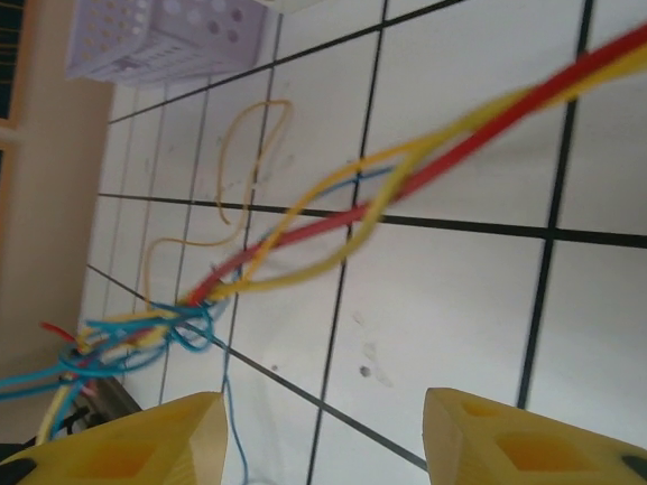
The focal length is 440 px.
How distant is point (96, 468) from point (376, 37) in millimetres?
227

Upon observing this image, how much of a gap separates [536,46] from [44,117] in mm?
670

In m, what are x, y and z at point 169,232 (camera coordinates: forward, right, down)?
(0.408, -0.143, -0.009)

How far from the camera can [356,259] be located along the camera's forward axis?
0.738 ft

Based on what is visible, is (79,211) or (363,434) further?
(79,211)

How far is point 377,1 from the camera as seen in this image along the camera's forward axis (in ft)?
0.771

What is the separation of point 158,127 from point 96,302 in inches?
9.91

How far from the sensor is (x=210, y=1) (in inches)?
11.30

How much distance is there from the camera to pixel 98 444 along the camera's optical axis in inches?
2.72

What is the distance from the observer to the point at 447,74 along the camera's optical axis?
196 millimetres

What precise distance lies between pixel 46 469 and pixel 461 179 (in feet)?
0.550

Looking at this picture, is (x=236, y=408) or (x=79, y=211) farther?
(x=79, y=211)

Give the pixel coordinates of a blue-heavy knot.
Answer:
(125, 346)

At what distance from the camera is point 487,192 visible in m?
0.176

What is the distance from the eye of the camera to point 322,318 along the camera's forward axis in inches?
9.39

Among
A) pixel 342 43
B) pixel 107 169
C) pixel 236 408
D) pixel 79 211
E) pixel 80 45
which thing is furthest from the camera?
pixel 79 211

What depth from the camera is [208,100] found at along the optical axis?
0.377m

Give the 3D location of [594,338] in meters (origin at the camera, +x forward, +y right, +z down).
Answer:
(0.142, 0.087, 0.031)
